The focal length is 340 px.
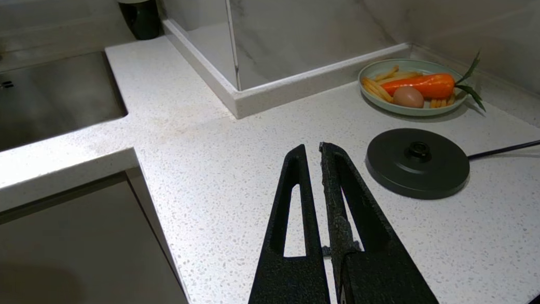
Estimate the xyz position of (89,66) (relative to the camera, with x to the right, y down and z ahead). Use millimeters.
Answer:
(-467, -222, 910)

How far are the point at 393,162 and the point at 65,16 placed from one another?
92.4cm

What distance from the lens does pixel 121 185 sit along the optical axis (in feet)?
1.947

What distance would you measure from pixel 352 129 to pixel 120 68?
550 mm

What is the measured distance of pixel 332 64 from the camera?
0.641m

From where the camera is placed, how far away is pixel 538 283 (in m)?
0.312

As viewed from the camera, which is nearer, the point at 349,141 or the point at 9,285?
the point at 349,141

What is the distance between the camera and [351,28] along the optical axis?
0.616 metres

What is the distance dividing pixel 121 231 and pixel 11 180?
200 mm

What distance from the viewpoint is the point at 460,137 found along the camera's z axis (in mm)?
500

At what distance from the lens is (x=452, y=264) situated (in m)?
0.337

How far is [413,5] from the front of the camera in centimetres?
65.2

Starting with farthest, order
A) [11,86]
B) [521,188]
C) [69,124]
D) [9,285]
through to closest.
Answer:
[69,124]
[11,86]
[9,285]
[521,188]

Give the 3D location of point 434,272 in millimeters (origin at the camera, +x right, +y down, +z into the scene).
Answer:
(171, 125, 332)

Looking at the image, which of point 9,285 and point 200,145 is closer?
point 200,145

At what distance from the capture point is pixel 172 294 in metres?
0.814

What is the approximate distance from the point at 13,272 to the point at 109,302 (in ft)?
0.687

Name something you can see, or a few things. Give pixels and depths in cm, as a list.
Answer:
- counter (208,183): 47.4 cm
